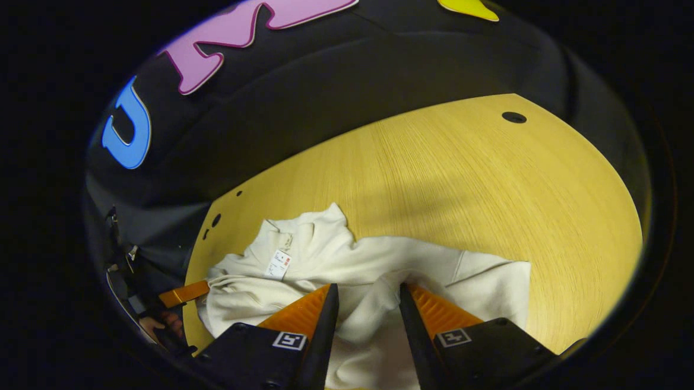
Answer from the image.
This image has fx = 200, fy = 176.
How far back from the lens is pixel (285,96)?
31.9 cm
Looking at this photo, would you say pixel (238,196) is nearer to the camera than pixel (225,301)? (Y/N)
N
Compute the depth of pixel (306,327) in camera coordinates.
7.6 cm
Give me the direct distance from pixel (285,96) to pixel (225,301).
42.3 cm
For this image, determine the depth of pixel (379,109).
39.2 cm
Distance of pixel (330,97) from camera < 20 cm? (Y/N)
N
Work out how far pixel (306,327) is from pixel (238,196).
54.6 cm
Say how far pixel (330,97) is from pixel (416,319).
41.1 cm
